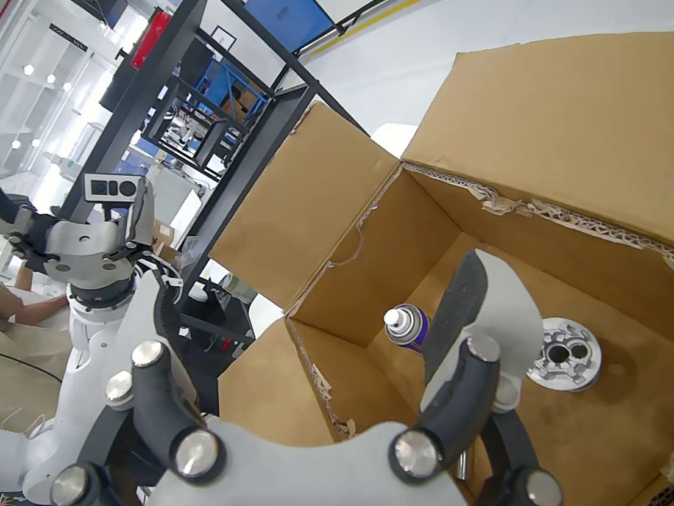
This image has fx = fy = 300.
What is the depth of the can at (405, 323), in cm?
30.7
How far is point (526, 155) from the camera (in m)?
0.210
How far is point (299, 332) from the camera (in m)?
0.351
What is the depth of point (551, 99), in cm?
20.5
